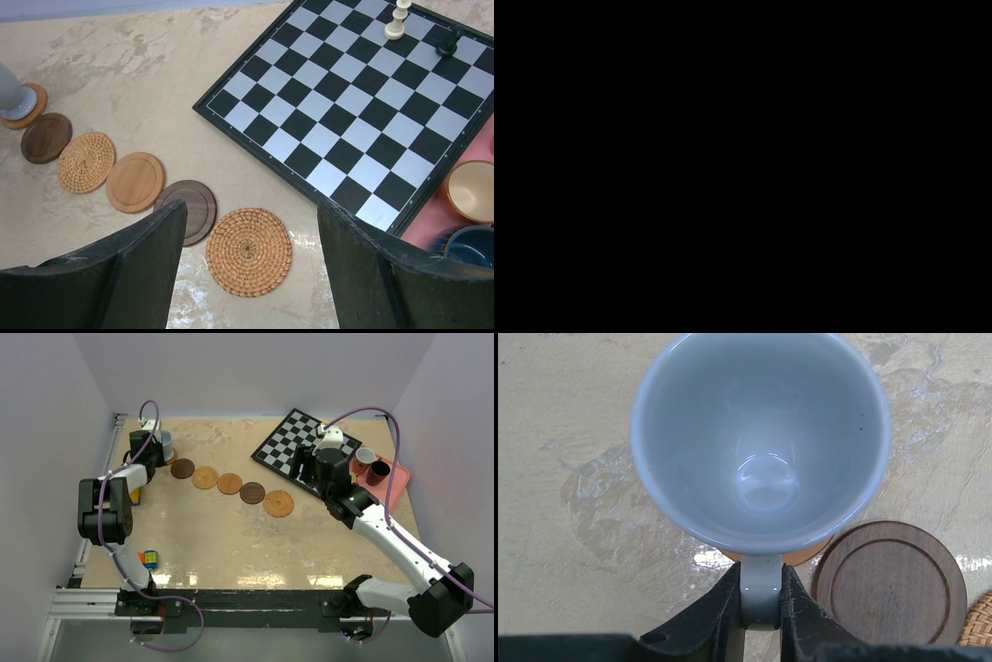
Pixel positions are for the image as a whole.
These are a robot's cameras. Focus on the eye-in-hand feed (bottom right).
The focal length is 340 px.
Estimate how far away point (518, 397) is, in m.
0.224
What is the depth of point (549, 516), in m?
0.212
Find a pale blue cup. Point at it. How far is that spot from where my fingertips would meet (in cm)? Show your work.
Where the fingertips would meet: pixel (762, 572), depth ≈ 14.8 cm
Pale blue cup: pixel (759, 436), depth ≈ 15.4 cm
Ahead = object depth − fingertip depth = 15.4 − 14.8 = 0.6 cm
Right of the fingertips ≈ -0.2 cm
Down from the fingertips ≈ -6.1 cm
Straight-line distance = √(ahead² + right² + down²) = √(0.6² + (-0.2)² + (-6.1)²) = 6.1 cm
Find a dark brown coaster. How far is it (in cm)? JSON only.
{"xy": [889, 584], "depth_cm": 19.8}
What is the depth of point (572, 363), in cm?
22.8
